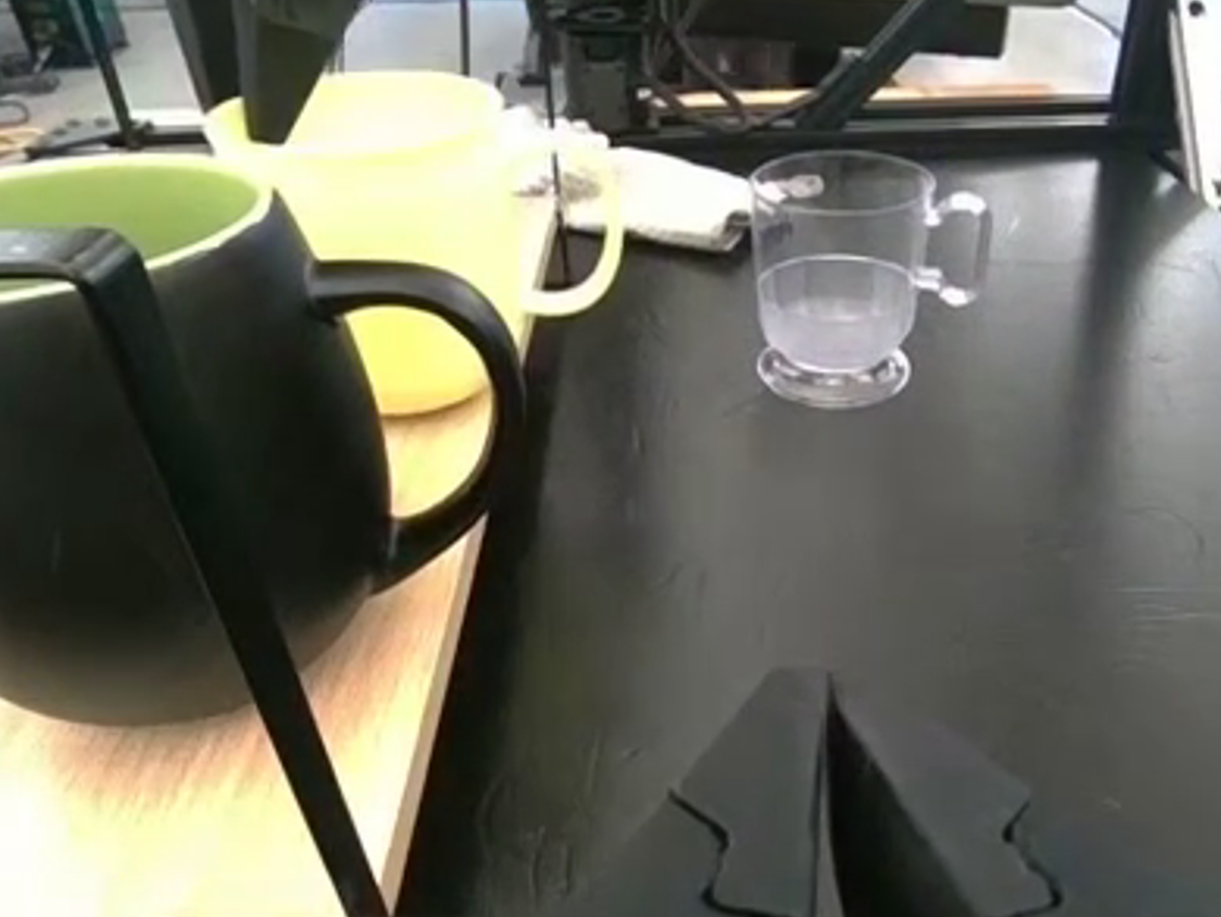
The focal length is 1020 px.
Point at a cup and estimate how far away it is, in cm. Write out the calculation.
Pixel: (878, 267)
Edges: (871, 154), (871, 402)
Span in pixels = 402 - 154 = 248 px
Physical span ~ 10.7 cm
Distance = focal length * physical span / span in pixels = 1020 * 10.7 / 248 = 44.0 cm
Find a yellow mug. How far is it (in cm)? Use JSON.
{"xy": [396, 170], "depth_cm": 29.7}
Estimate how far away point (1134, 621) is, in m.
0.336
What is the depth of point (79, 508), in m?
0.189
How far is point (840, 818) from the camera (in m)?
0.094
